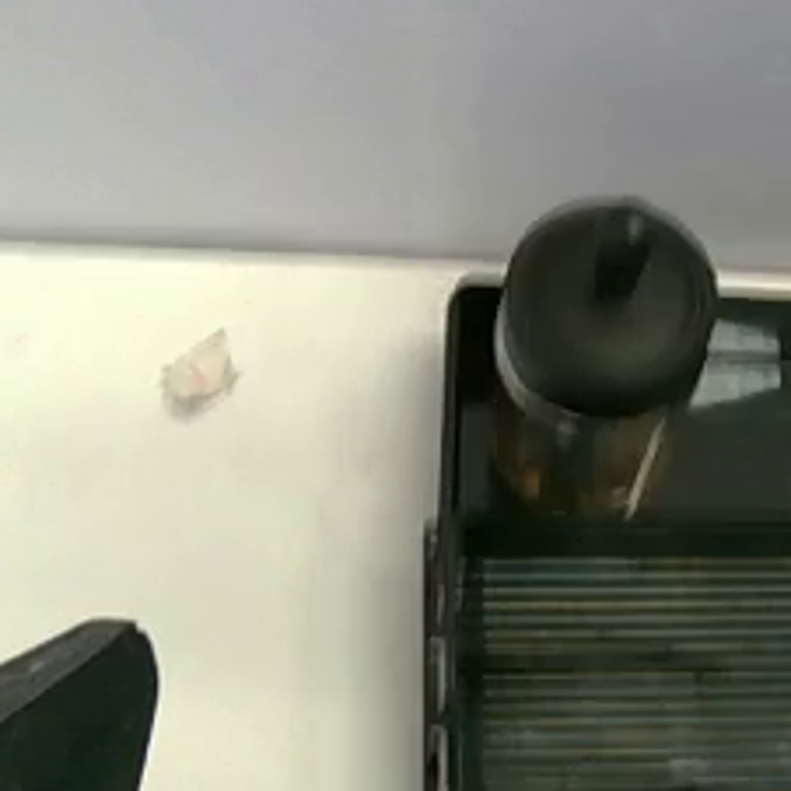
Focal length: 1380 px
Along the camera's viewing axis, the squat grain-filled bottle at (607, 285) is 39.4 centimetres out.
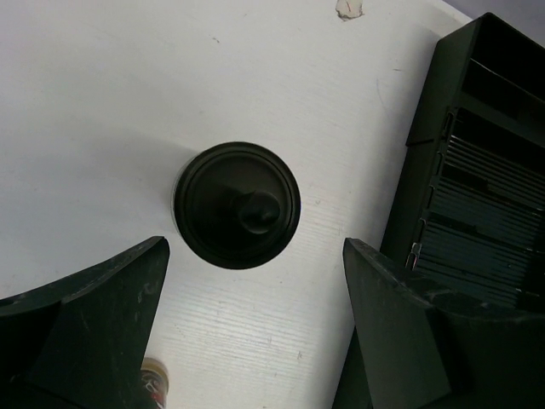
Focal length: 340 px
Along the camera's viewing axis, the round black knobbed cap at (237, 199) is 13.9 centimetres out.
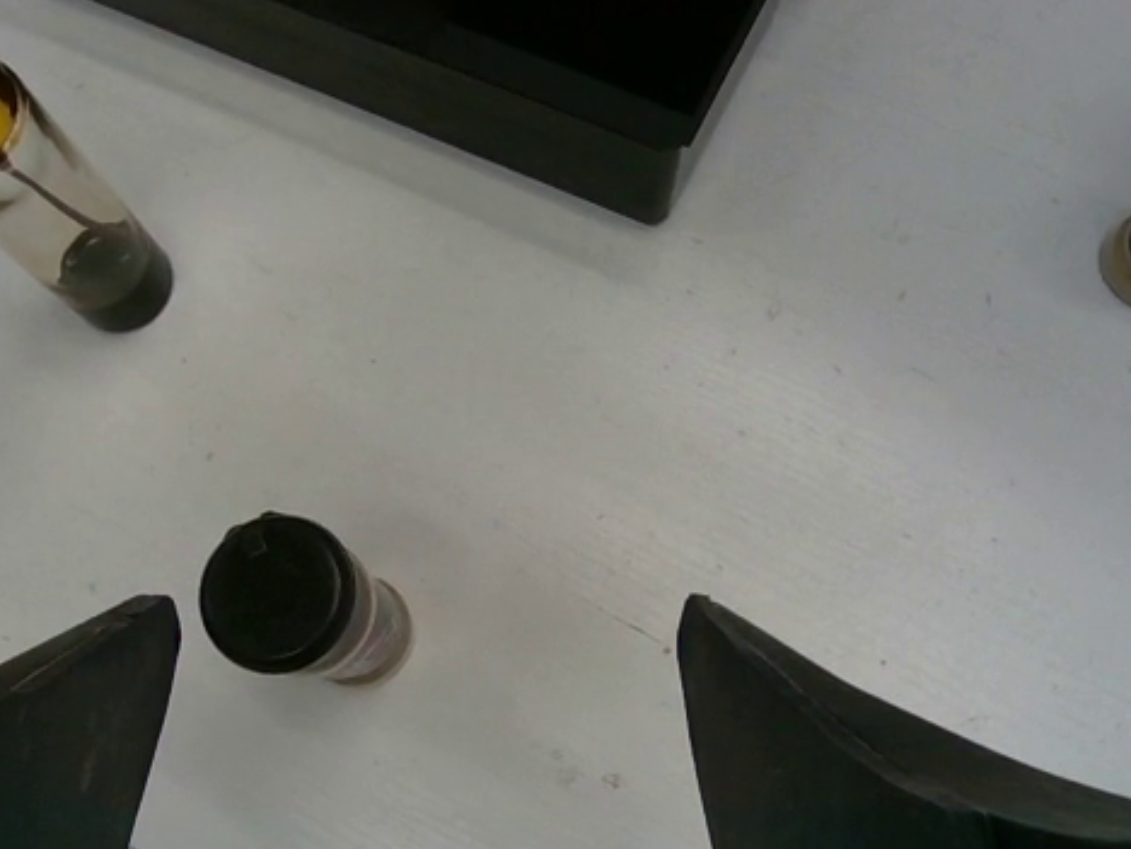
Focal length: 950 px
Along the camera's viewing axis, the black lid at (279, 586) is 24.1 centimetres out.
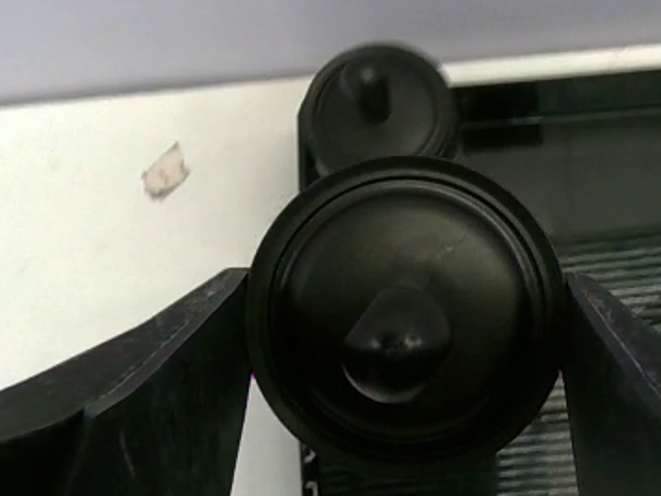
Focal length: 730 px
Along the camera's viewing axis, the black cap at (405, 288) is 12.1 centimetres out.
